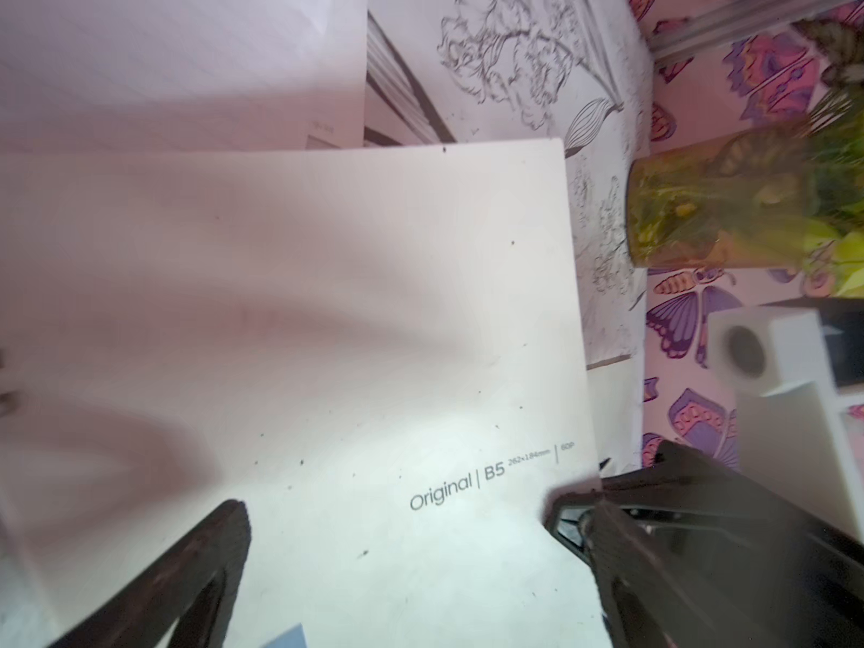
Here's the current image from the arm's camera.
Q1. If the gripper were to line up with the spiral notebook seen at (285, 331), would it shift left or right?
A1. Left.

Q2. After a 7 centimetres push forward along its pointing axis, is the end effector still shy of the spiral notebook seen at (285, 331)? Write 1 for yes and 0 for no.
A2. 0

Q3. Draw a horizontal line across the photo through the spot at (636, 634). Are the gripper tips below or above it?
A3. Above.

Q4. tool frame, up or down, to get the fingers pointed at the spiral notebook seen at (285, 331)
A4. Up.

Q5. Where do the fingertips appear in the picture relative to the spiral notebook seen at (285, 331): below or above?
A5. Below.

